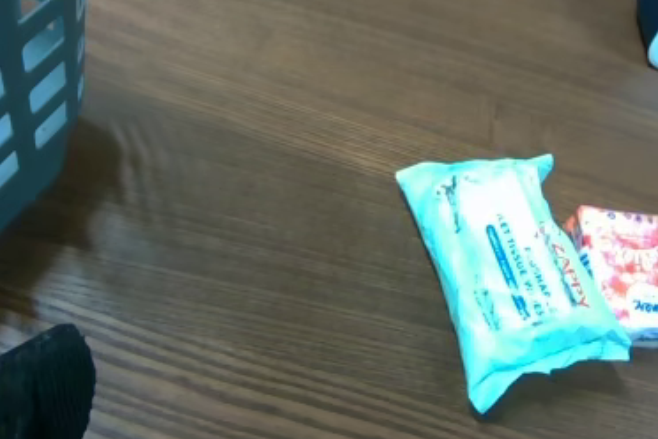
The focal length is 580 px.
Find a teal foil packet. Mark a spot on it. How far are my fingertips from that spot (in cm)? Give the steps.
Where the fingertips would meet: at (384, 355), depth ~ 9.5 cm
Teal foil packet: at (536, 324), depth ~ 25.7 cm
Ahead = object depth - fingertip depth = 25.7 - 9.5 = 16.2 cm
Right of the fingertips ~ 6.6 cm
Down from the fingertips ~ 4.4 cm
Total distance = sqrt(ahead**2 + right**2 + down**2) = sqrt(16.2**2 + 6.6**2 + 4.4**2) = 18.0 cm
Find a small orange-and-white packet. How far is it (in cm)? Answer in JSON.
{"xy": [623, 241], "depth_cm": 31.6}
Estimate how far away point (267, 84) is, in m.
0.360
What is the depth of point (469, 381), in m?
0.257
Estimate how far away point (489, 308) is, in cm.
26.5
